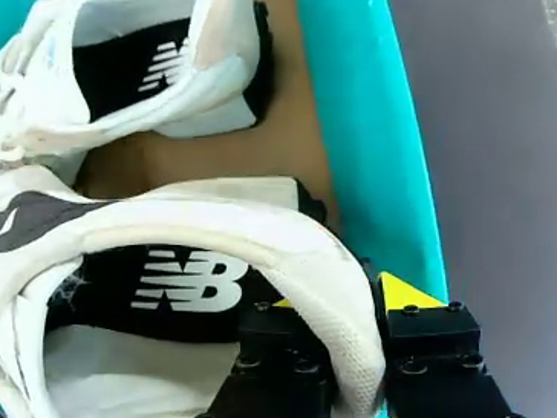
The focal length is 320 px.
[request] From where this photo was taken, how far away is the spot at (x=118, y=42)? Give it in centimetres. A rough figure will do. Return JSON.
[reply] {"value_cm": 18}
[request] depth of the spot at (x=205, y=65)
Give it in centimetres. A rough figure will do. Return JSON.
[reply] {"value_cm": 14}
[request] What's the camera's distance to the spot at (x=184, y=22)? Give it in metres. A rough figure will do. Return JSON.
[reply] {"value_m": 0.18}
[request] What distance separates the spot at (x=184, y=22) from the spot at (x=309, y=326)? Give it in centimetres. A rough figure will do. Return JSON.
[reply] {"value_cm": 19}
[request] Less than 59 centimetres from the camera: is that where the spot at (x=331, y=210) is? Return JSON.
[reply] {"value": true}
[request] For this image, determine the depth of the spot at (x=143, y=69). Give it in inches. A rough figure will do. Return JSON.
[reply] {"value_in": 7}
